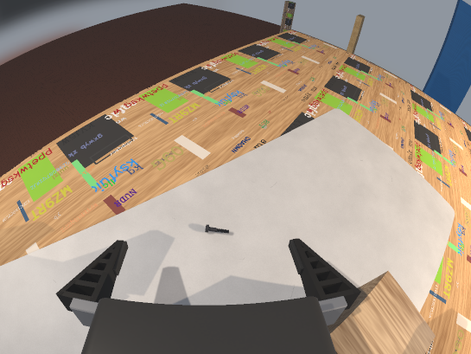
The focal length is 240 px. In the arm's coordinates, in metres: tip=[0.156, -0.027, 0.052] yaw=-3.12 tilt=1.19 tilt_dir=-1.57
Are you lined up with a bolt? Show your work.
Bolt: pixel (215, 229)
Spot straight below the gripper: (205, 264)
Gap right in the picture ≈ 0.007 m
Gap up in the picture ≈ 0.025 m
Picture right, in the arm's axes = (cos(yaw), sin(yaw)) = (cos(-3.12), sin(-3.12)) = (-1.000, -0.022)
Picture up, in the arm's axes = (-sin(yaw), cos(yaw)) = (0.022, -1.000)
Move = gap right × picture right + gap up × picture up = 0.007 × (-1.000, -0.022) + 0.025 × (0.022, -1.000) = (-0.006, -0.025) m
Goal = tip + move = (0.156, -0.027) + (-0.006, -0.025) = (0.150, -0.052) m
Length of the move = √((-0.006)² + (-0.025)²) = 0.026 m
Lined up (within 0.02 m)? 0.026 ≥ 0.02, so no
